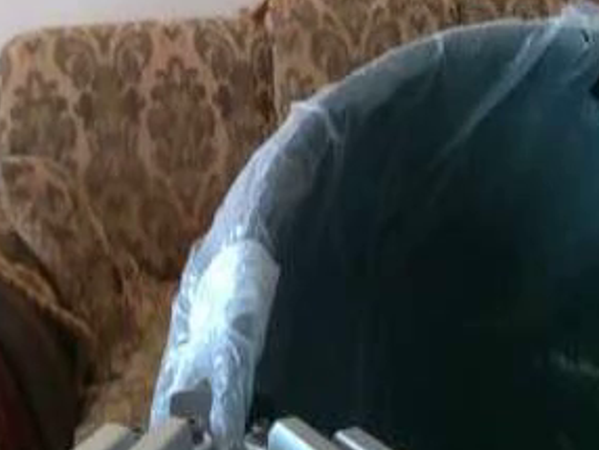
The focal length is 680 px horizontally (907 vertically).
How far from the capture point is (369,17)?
1.888 metres

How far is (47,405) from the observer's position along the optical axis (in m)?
1.195

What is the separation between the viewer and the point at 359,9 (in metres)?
1.885

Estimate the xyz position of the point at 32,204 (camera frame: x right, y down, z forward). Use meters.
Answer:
(-0.523, -0.030, 1.269)

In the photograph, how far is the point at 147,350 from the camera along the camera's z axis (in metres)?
1.370

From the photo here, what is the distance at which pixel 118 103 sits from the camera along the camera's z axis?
1.717m

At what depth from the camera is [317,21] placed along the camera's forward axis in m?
1.862

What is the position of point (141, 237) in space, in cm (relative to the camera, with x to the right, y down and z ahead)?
(-41.0, 2.3, 171.8)

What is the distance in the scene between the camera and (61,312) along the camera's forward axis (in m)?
1.239

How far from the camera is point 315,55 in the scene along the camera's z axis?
1854 mm

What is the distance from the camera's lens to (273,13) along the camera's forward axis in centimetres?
188.1
